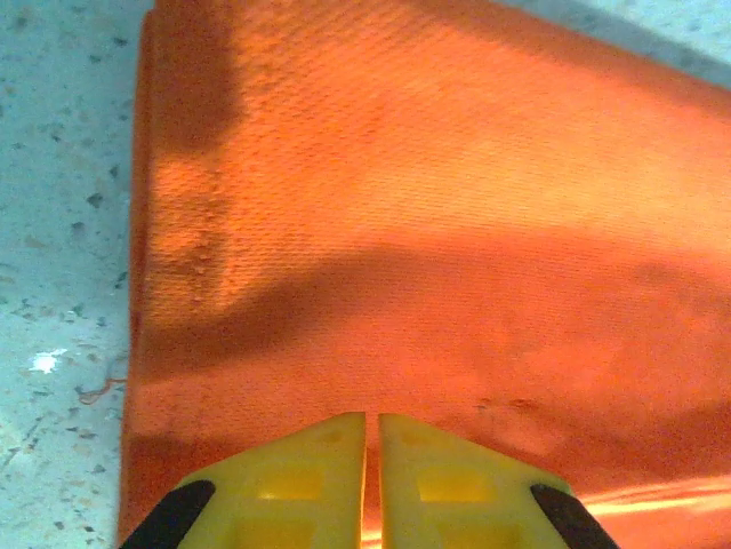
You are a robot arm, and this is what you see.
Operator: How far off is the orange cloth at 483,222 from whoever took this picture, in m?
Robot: 0.117
